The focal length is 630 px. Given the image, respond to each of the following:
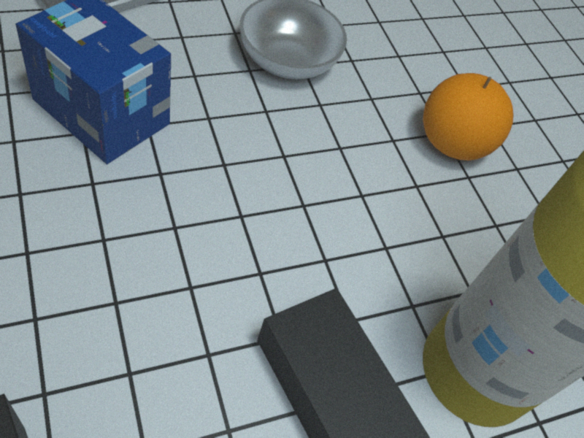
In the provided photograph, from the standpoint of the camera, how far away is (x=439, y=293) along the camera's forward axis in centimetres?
44.1

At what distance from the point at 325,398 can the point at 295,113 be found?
0.25 meters

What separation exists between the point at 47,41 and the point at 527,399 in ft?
1.21

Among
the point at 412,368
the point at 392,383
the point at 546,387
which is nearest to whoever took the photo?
the point at 546,387

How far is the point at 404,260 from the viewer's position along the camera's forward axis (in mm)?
452

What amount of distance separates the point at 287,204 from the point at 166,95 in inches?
4.66

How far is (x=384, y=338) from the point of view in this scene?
0.41m

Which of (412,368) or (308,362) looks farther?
(412,368)

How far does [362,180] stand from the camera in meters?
0.49

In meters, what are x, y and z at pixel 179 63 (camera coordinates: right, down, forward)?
(-0.094, -0.129, 0.525)

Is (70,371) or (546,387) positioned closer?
(546,387)

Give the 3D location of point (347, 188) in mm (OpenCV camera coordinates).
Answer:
(43, -23, 481)

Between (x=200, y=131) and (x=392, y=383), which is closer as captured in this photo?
(x=392, y=383)

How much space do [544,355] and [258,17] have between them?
0.37 m

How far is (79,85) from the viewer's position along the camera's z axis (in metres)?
0.41

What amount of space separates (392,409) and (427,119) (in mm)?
238

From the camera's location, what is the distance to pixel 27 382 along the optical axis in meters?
0.36

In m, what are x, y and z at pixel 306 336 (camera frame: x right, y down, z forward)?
(0.008, 0.069, 0.369)

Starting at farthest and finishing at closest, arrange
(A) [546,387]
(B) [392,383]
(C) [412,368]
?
1. (C) [412,368]
2. (B) [392,383]
3. (A) [546,387]

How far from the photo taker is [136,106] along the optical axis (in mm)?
436

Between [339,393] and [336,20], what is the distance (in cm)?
32.9

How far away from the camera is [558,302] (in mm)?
280

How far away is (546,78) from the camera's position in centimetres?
59.9
